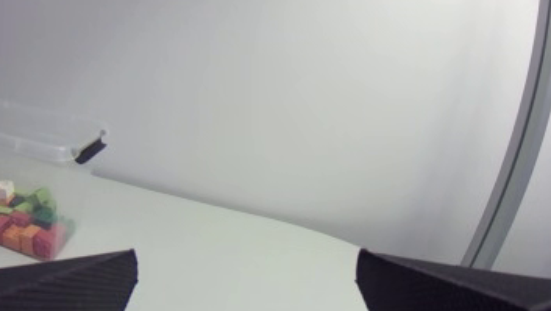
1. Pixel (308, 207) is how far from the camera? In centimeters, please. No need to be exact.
That's 83 centimeters.
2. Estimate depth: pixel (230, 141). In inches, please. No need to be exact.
I'd estimate 30 inches.
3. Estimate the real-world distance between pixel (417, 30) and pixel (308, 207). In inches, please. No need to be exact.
Roughly 19 inches.
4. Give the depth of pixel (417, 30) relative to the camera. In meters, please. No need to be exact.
Pixel (417, 30) sits about 0.75 meters away.
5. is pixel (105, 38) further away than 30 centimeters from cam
Yes.
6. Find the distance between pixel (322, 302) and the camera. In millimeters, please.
527 millimeters or so.
